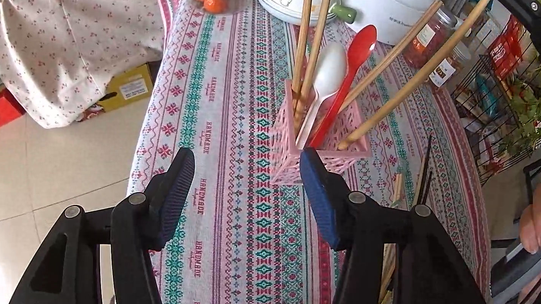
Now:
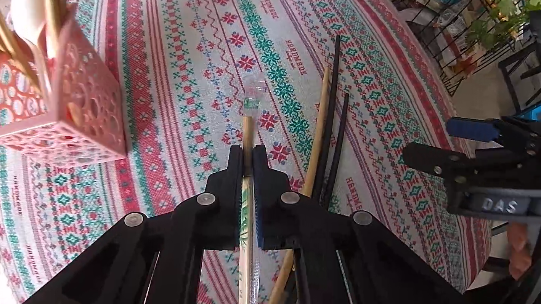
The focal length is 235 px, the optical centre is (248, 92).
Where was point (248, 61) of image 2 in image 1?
[389, 142]
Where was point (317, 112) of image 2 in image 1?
[418, 179]
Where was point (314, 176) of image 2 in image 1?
hidden
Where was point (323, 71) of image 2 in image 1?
[422, 156]
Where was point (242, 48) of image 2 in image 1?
[386, 133]
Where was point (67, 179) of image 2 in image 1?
[270, 192]
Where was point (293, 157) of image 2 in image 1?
[405, 200]
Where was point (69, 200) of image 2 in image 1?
[270, 208]
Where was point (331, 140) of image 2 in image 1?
[421, 195]
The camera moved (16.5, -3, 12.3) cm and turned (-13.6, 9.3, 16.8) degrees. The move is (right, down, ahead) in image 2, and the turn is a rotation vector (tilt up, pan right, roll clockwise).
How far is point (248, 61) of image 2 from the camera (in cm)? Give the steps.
Match in image 1: (389, 142)
Lens distortion: too large to triangulate
Estimated depth ≈ 21.7 cm
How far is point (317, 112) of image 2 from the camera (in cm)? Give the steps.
Match in image 1: (418, 179)
Lens distortion: too large to triangulate
Estimated depth ≈ 20.3 cm
